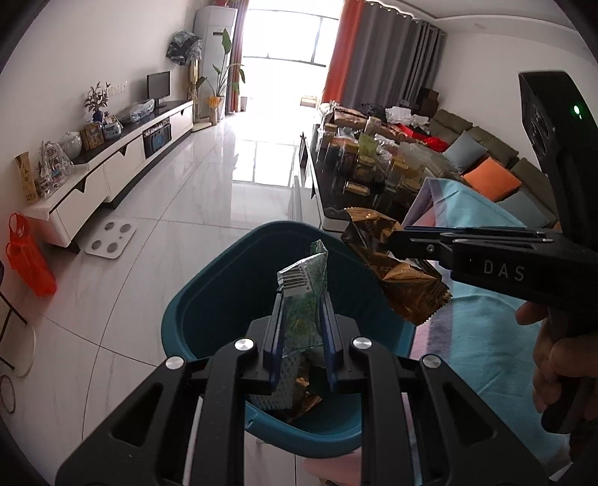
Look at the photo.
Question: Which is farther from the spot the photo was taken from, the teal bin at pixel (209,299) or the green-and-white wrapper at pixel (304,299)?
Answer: the teal bin

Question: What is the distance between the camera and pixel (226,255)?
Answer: 21.3 cm

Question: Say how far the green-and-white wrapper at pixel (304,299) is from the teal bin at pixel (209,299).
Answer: 12.3 cm

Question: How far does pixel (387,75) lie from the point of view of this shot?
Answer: 261.8 cm

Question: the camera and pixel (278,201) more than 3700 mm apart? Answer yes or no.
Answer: no

